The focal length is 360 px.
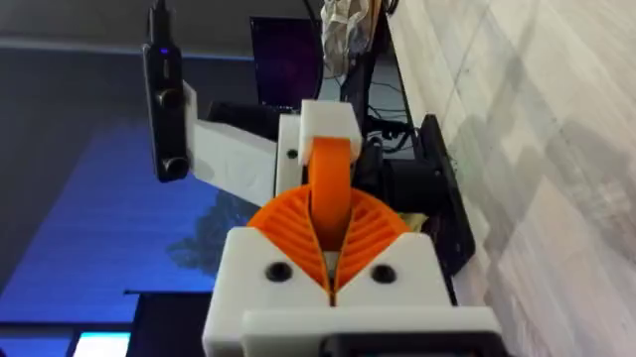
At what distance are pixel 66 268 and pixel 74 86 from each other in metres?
1.46

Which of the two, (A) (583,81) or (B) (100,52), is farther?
(B) (100,52)

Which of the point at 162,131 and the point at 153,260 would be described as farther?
the point at 153,260

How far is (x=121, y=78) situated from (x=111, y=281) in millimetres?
1613

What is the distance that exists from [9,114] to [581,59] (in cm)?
342.5

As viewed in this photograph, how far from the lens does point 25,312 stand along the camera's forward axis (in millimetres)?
2014

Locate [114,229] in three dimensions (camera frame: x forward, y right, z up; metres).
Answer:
(2.262, -1.292, -0.355)

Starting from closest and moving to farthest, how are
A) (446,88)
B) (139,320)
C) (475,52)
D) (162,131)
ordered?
(162,131) → (475,52) → (446,88) → (139,320)

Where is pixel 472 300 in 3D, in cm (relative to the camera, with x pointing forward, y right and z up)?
(36.1, 14.9, -12.8)

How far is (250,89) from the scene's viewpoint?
292.6 cm

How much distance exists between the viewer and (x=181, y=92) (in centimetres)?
30.4

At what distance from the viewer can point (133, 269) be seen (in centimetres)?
215.1

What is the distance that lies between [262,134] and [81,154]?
8.840ft

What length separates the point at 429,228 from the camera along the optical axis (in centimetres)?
44.7

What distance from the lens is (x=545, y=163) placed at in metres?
0.26

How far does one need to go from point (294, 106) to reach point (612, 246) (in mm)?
1920

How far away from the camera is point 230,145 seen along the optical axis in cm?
30.5

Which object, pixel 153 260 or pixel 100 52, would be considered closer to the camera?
pixel 153 260

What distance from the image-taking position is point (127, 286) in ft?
6.90

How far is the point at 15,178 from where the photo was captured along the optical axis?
2391 millimetres

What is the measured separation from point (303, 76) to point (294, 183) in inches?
67.41

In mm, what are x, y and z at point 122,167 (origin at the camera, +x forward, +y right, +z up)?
(2476, -1359, 39)

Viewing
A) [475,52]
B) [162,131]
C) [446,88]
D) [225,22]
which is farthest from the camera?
[225,22]
